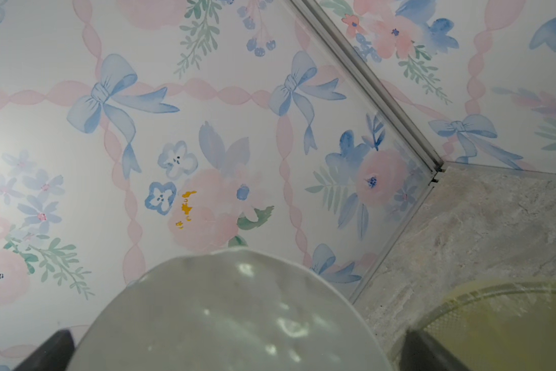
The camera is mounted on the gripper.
How far do the fingertips need to slide left or right to match up with the round greyish lid, in mm? A rough figure will do. Answer in JSON. Use signs: + is right.
=> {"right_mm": -5}
